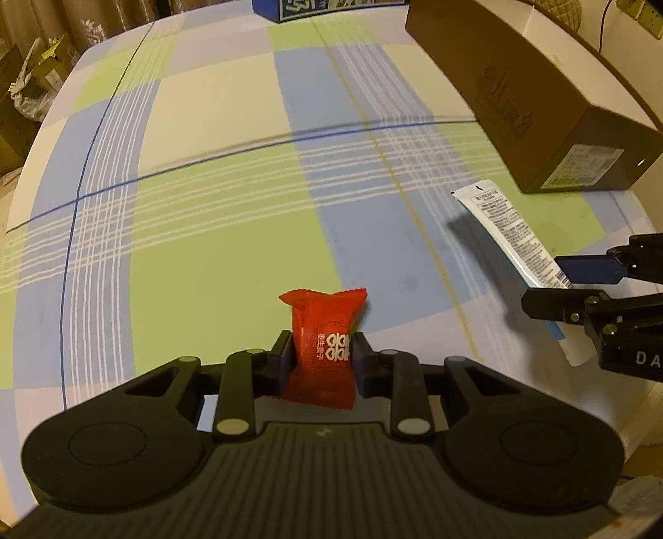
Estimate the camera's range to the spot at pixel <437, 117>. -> That's 0.281 metres.
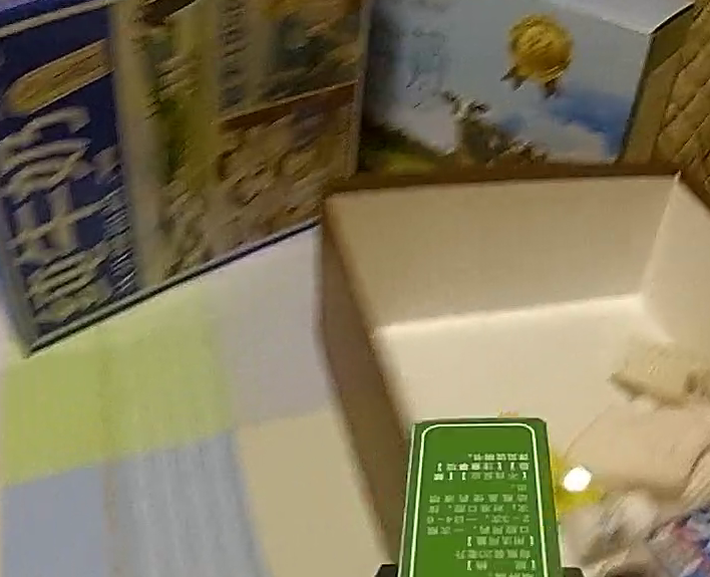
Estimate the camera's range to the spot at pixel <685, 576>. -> That's 0.318 metres.
